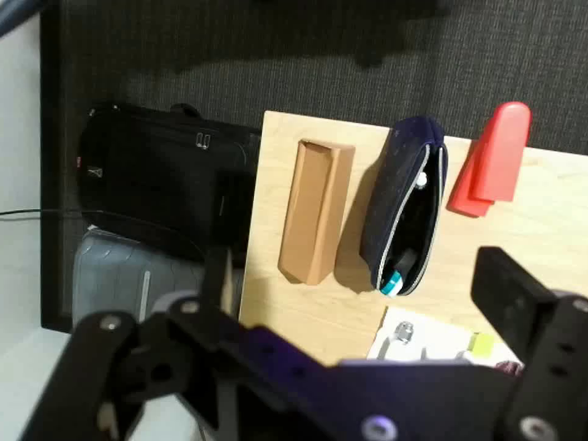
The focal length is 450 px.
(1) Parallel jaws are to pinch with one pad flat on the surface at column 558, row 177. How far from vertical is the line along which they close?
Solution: 0 degrees
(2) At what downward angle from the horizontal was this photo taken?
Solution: 75 degrees
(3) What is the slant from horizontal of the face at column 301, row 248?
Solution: 39 degrees
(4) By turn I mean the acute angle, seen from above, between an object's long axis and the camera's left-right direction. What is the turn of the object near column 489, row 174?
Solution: 74 degrees
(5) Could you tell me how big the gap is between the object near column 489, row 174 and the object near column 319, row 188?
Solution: 12.0 centimeters
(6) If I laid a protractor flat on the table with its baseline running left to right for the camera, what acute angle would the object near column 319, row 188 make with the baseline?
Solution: 81 degrees
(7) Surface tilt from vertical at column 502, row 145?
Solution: 89 degrees
